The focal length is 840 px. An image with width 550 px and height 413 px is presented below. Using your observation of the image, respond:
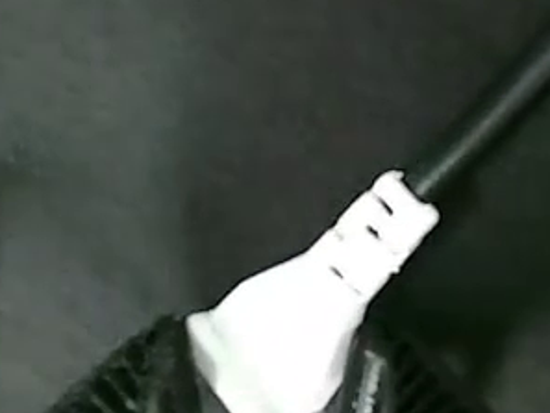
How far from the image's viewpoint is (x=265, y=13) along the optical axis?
0.106 m

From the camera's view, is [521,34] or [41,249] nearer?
[521,34]

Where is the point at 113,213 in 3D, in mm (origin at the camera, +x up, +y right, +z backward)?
(-1, -23, -121)

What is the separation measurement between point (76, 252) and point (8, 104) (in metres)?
0.023

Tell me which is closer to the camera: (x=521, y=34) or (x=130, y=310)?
(x=521, y=34)

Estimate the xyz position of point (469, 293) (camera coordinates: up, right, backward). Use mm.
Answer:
(-12, 26, -112)

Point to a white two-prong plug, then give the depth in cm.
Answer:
(289, 339), 11.1 cm

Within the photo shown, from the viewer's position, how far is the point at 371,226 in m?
0.106

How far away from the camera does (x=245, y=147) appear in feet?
0.369

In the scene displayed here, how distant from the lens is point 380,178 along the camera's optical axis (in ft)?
0.349

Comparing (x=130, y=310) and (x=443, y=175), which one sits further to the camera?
(x=130, y=310)

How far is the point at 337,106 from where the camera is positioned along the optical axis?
0.353 ft

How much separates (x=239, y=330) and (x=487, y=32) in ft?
0.164

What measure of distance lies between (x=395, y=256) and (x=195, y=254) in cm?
3.0

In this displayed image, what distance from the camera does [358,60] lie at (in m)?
0.105

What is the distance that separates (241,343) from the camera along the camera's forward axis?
0.372 ft

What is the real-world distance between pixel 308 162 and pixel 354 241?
1.3 cm

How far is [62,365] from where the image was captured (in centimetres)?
13.3
